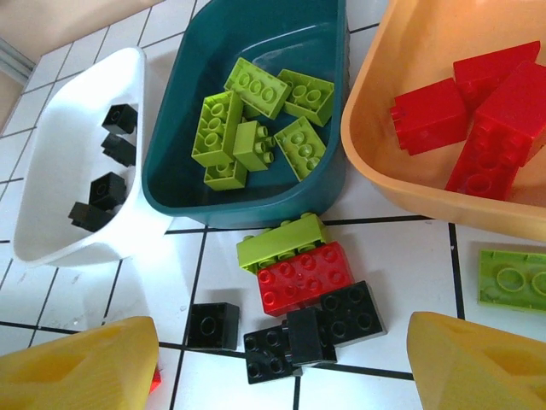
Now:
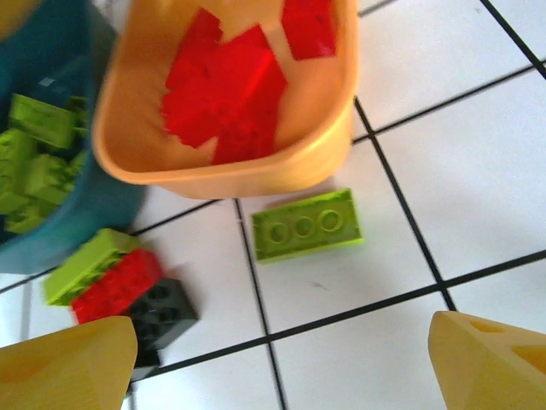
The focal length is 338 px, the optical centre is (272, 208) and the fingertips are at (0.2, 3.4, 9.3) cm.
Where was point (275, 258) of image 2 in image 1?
[499, 305]
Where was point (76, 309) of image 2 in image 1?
[263, 280]
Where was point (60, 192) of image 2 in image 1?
[258, 160]
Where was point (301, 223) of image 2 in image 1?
[541, 278]
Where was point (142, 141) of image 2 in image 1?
[371, 134]
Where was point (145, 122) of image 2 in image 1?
[375, 115]
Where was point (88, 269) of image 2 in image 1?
[288, 249]
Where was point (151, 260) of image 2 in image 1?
[345, 257]
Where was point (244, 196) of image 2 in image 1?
[463, 225]
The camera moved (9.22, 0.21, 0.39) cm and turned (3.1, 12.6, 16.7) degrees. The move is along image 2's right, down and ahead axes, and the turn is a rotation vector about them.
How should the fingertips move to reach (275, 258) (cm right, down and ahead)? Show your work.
Match in image 1: (499, 305)
Lens distortion: small
Without the rotation = (499, 305) rotated by (-3.1, -12.6, -16.7) degrees = (424, 260)
Shift in x = 424 − 275 = 149 px
Pixels from centre = 424 − 272 = 152 px
Depth = (focal length × move right − pixels from centre × move ahead) / shift = (338 × 9.22 − 152 × 0.39) / 149 = (3116.36 − 59.28) / 149 = 3057.08 / 149 = 20.5 cm
Right of the camera = (x − centre x) × depth / focal length = (275 − 272) × 20.5 / 338 = 0.2 cm
Down from the camera = (y − centre y) × depth / focal length = (258 − 208) × 20.5 / 338 = 3.0 cm
From the fingertips = (right, down, depth) − fingertips = (0.2, 3.0, 20.5) − (0.2, 3.4, 9.3) = (0.0, -0.4, 11.2) cm
Between the fingers? no
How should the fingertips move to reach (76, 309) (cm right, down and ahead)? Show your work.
Match in image 1: (263, 280)
Lens distortion: small
Without the rotation = (263, 280) rotated by (-3.1, -12.6, -16.7) degrees = (212, 312)
Shift in x = 212 − 76 = 136 px
Pixels from centre = 212 − 272 = -60 px
Depth = (focal length × move right − pixels from centre × move ahead) / shift = (338 × 9.22 − (-60) × 0.39) / 136 = (3116.36 − (-23.4)) / 136 = 3139.76 / 136 = 23.1 cm
Right of the camera ≈ -13.6 cm
Down from the camera ≈ 7.0 cm
From the fingertips = (right, down, depth) − fingertips = (-13.6, 7.0, 23.1) − (0.2, 3.4, 9.3) = (-13.8, 3.6, 13.8) cm
Between the fingers? no
